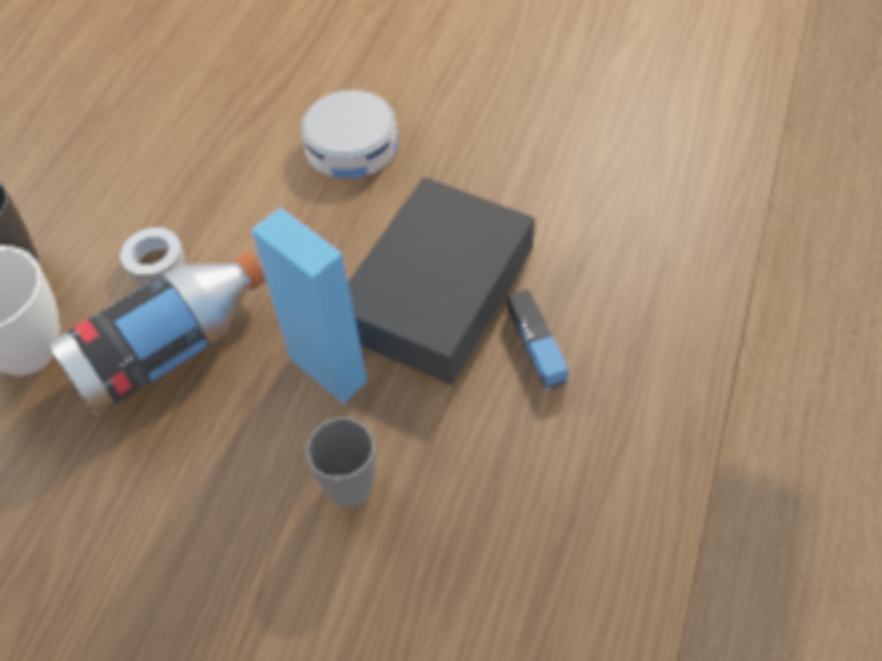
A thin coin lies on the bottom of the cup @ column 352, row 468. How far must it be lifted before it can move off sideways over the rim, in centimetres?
~5.9 centimeters
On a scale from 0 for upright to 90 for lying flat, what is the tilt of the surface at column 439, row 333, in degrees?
~89°
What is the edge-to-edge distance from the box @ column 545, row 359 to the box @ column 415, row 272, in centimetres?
~0.8 centimeters
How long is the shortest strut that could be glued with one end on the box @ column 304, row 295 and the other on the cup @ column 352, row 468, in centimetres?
~4.7 centimeters
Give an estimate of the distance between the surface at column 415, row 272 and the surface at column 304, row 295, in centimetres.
~13.7 centimeters
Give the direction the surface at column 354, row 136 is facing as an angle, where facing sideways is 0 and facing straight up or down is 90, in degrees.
~88°
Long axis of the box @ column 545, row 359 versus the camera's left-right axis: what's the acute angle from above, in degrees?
~71°
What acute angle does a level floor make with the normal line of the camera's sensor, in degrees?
~57°
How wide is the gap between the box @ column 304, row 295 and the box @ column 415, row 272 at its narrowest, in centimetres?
~1.3 centimeters
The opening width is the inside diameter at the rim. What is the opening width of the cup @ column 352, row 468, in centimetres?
~4.3 centimeters
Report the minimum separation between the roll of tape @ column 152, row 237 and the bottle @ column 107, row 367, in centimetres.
~2.8 centimeters
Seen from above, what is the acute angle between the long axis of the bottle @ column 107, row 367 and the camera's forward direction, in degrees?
~55°
